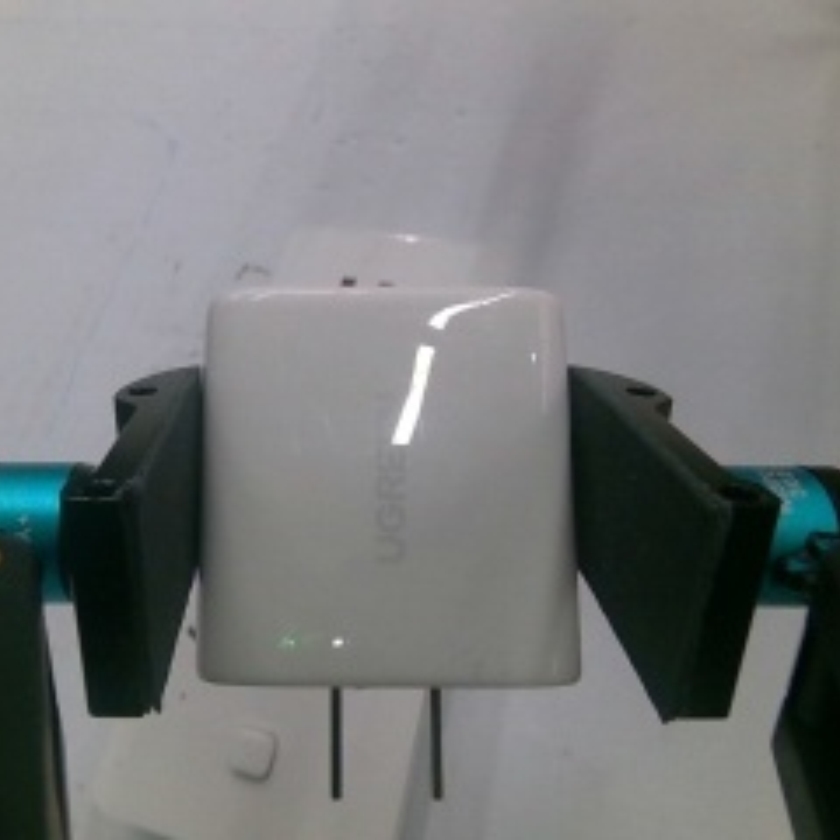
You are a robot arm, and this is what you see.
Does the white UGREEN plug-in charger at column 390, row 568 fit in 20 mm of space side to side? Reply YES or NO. NO
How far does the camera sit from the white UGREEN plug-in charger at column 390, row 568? The white UGREEN plug-in charger at column 390, row 568 has a depth from the camera of 91 mm.
